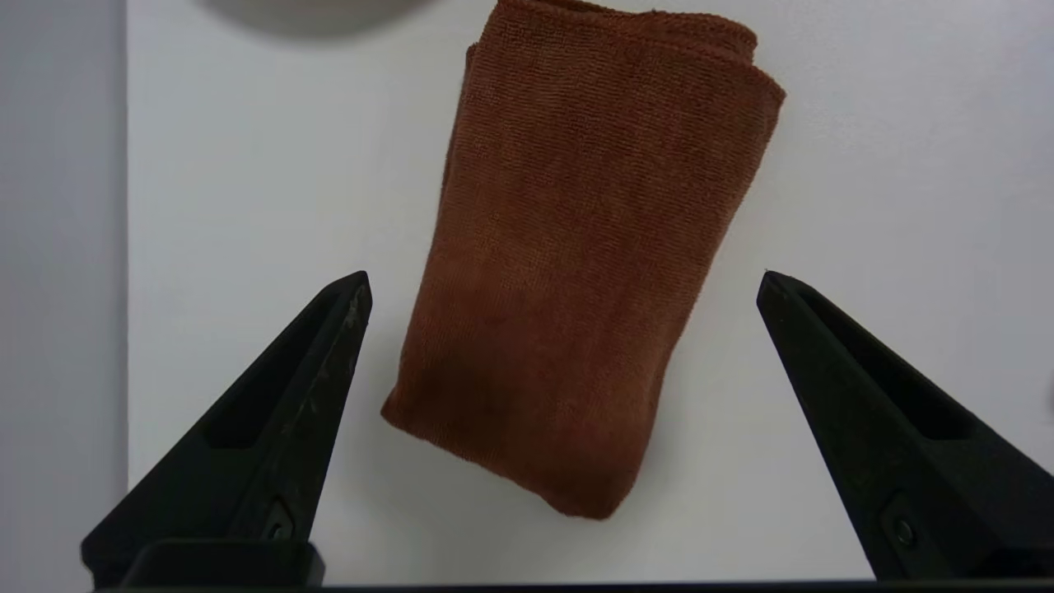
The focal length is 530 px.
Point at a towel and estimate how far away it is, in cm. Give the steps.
Pixel: (577, 264)
Edge pixels: (442, 185), (701, 288)
Size in the image = sqrt((701 - 442)^2 + (288 - 185)^2) = 279 px
Real size: about 9.3 cm
Distance from the camera = focal length * real size / size in the image = 530 * 9.3 / 279 = 17.7 cm
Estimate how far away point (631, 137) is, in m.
0.15
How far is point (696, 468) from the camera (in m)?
0.21
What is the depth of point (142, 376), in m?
0.29
